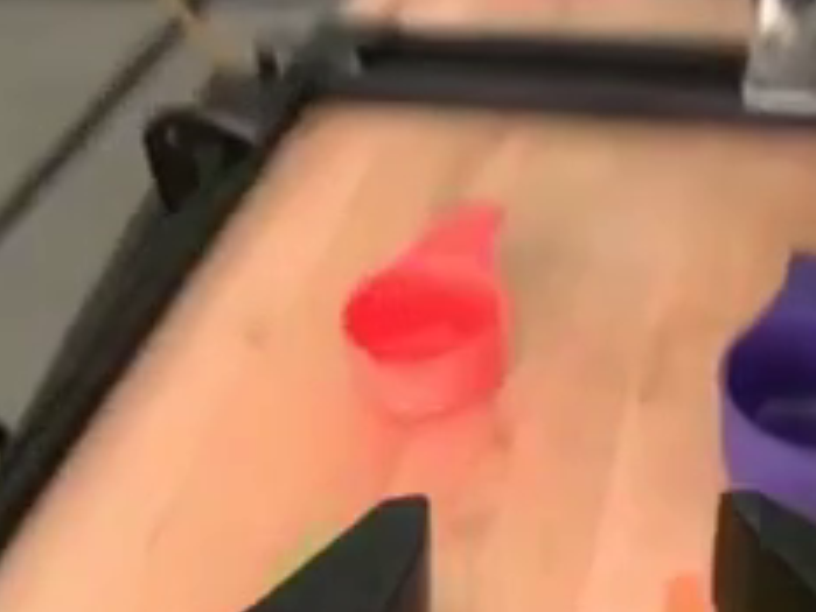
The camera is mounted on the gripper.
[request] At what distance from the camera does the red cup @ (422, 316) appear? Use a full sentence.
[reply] Relative to the camera, the red cup @ (422, 316) sits at a depth of 0.546 m.
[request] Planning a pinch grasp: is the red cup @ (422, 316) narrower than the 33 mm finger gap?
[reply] no
